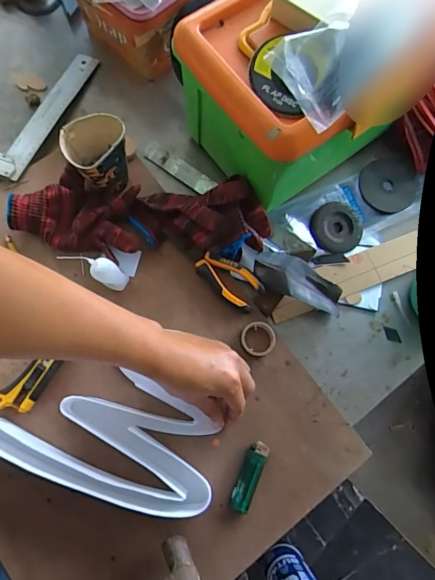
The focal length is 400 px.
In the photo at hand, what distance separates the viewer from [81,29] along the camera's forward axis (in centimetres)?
66.2

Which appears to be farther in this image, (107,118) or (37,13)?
(37,13)

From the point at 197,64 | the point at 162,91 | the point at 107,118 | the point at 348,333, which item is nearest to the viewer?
the point at 197,64

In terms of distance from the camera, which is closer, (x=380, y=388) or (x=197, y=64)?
(x=197, y=64)

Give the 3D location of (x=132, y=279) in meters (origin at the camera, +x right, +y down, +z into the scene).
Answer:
(-0.116, -0.014, 0.543)

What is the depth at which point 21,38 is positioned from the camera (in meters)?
0.670

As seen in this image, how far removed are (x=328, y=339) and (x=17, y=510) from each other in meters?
0.444

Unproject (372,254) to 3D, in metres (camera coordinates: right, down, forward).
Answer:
(0.225, -0.052, 0.580)

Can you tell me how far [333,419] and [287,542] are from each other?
27.2 cm

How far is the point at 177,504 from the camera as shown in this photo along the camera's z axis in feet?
1.457

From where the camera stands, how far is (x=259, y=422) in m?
0.505

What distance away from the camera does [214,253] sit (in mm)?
537

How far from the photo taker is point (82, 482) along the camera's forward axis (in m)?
0.453

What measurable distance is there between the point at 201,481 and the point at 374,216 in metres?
0.441

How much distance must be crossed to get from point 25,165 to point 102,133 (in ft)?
0.487

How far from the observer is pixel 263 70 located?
16.75 inches

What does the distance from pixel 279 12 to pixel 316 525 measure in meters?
0.727

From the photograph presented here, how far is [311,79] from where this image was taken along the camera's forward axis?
429mm

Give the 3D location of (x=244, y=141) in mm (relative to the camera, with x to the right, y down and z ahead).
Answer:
(39, -215, 580)

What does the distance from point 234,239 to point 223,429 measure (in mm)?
243

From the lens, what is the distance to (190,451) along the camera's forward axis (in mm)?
497

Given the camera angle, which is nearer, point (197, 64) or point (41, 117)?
point (197, 64)

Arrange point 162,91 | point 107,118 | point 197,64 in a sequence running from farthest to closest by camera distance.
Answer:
1. point 162,91
2. point 107,118
3. point 197,64
